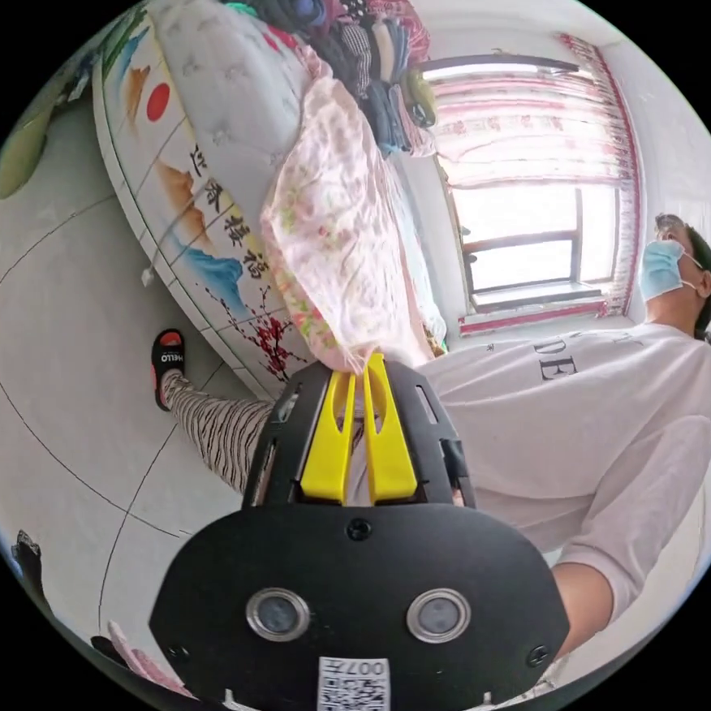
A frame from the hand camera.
From the viewpoint of this photo, the spot at pixel (474,311) is 2.4 m away.
The spot at pixel (442,292) is at a depth of 2.3 m.
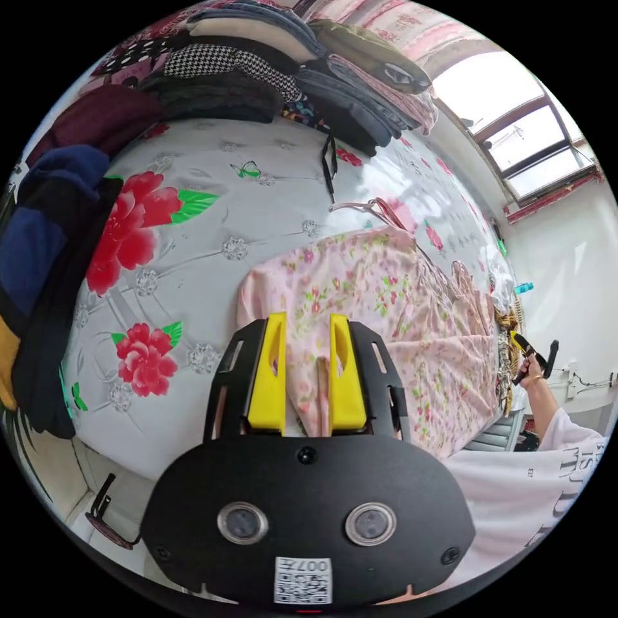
The spot at pixel (195,213) is at a depth of 0.2 m.
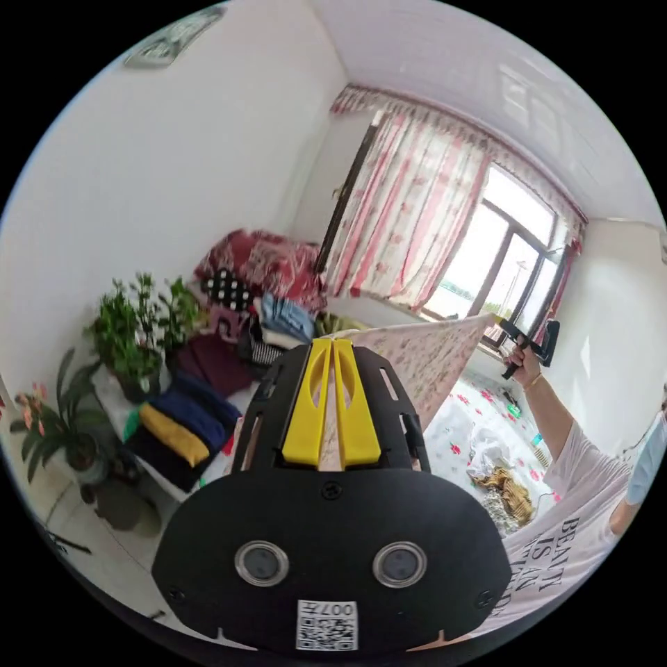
The spot at pixel (385,298) is at a depth of 2.0 m.
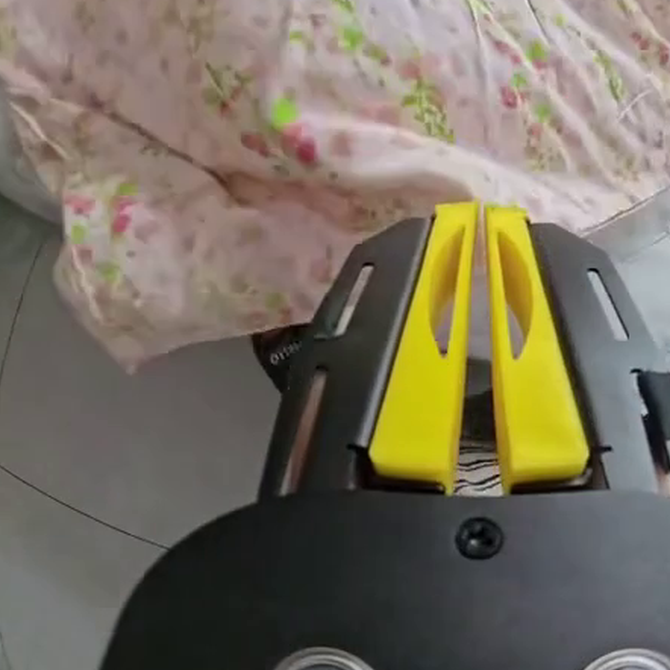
The spot at pixel (660,316) is at a depth of 0.3 m.
